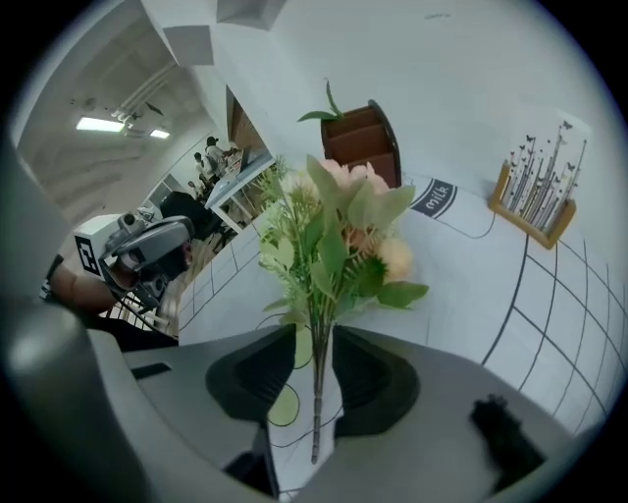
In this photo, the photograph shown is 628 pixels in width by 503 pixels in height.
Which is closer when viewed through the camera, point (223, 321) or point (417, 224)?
point (417, 224)

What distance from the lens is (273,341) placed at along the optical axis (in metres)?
0.08

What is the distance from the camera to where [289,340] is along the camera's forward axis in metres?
0.09

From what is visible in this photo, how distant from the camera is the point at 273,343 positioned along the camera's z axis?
0.07 metres

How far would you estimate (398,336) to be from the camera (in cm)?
10.4

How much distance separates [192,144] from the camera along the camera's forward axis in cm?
296.9

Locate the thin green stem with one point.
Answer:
[316,394]

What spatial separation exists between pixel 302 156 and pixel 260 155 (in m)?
0.92

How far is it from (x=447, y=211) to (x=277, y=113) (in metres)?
0.68

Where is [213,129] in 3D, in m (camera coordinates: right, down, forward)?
(-2.925, -3.447, 3.016)

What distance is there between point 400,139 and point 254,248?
315 mm

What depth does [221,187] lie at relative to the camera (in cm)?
113.3

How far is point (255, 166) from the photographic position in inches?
41.87

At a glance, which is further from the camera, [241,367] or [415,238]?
[415,238]

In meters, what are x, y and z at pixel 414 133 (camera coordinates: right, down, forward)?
(0.148, -0.176, 0.164)

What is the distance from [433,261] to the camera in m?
0.13

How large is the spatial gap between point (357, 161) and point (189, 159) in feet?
17.60

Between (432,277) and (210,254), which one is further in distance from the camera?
(210,254)
